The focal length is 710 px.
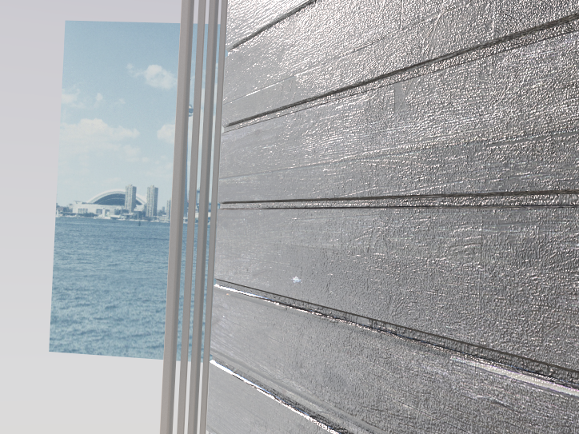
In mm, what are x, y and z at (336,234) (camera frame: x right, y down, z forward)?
(53, 20, 808)

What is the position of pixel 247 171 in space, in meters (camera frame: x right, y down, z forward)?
(-0.06, -0.07, 1.06)

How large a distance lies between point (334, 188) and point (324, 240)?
63 mm

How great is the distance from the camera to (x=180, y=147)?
161cm

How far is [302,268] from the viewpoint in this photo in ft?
2.89

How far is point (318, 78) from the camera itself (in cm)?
87

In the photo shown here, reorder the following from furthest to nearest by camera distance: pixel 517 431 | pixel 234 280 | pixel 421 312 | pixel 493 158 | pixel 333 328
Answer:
pixel 234 280
pixel 333 328
pixel 421 312
pixel 493 158
pixel 517 431

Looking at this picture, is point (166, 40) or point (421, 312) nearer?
point (421, 312)

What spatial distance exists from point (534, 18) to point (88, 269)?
3194 centimetres

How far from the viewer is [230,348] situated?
108cm

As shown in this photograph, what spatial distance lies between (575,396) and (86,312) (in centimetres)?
3216

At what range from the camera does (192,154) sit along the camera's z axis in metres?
1.63

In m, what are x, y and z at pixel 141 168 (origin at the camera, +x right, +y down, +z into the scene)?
(-6.50, -2.14, 30.99)

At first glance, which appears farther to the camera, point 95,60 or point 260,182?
point 95,60

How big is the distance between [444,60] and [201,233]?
1.06 m

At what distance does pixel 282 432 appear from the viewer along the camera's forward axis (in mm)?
906

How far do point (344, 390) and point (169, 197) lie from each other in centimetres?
3057

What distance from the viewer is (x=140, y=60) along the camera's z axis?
3109cm

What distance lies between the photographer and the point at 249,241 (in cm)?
104

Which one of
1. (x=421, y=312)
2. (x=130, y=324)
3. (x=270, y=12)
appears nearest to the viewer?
(x=421, y=312)

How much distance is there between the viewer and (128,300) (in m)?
30.9

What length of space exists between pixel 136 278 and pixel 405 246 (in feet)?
102
